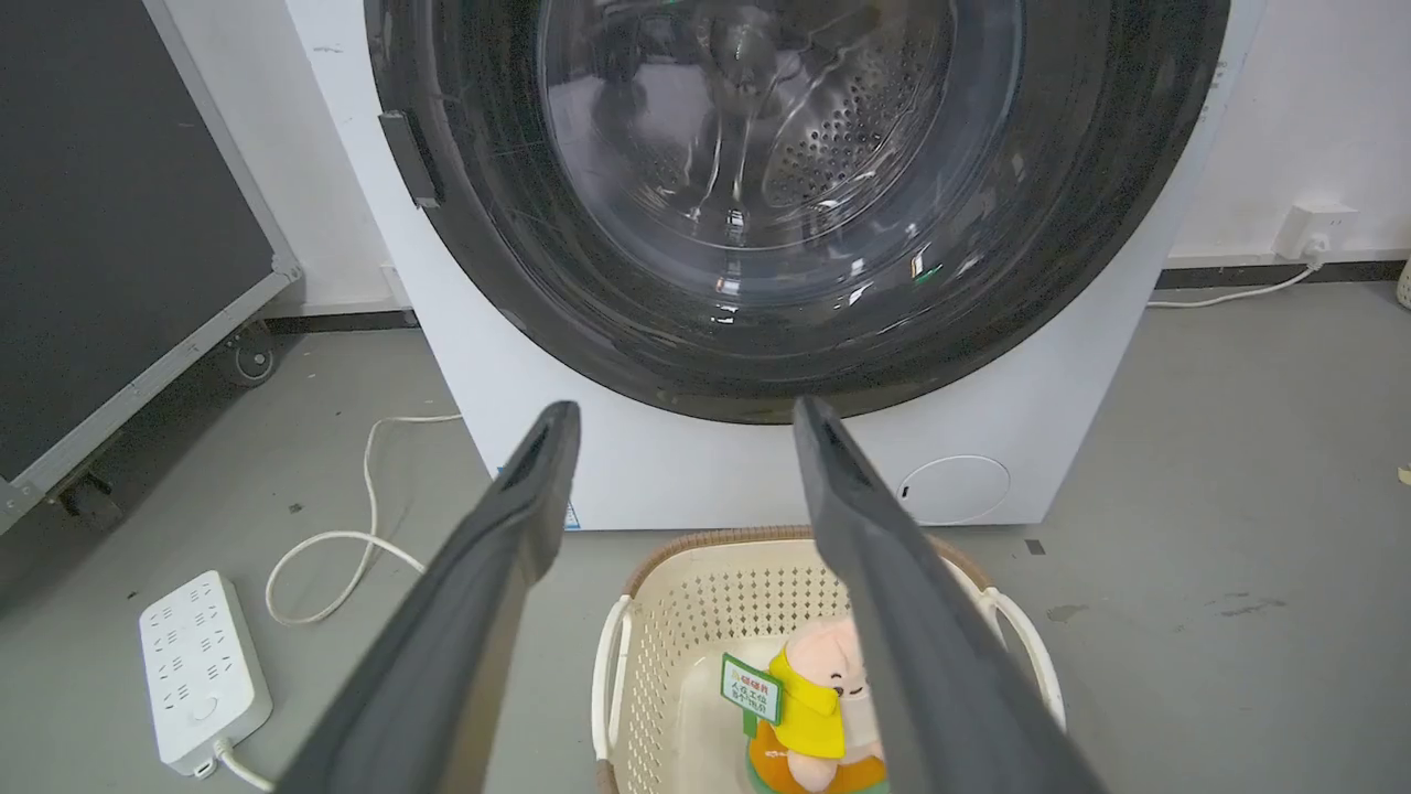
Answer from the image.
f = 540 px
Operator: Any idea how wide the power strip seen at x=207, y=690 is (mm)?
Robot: 113 millimetres
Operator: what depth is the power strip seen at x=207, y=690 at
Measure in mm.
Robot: 533 millimetres
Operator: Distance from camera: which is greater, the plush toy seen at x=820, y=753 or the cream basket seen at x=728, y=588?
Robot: the cream basket
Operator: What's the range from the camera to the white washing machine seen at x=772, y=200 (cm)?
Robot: 42.4 centimetres
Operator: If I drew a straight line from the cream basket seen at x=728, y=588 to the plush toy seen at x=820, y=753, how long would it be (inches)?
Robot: 6.3 inches
